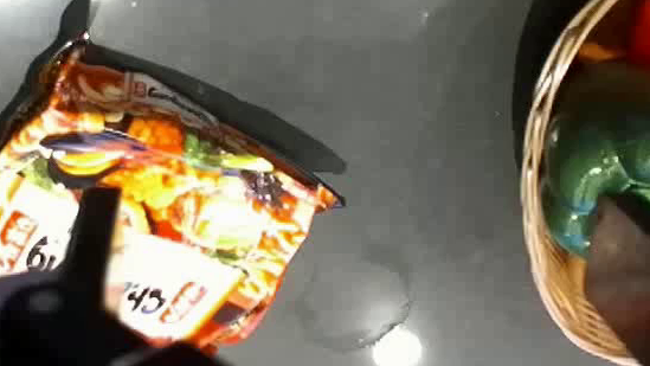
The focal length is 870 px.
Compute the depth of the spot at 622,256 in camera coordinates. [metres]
Looks like 0.160 metres.
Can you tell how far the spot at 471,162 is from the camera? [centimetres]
45.1 centimetres.
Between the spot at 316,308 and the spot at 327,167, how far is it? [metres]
It's about 0.089 metres.
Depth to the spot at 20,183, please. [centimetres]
Around 35.9 centimetres.
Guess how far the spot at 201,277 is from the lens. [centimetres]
The spot at 201,277 sits about 41.2 centimetres away.
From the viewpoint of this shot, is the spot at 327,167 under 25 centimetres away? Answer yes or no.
No
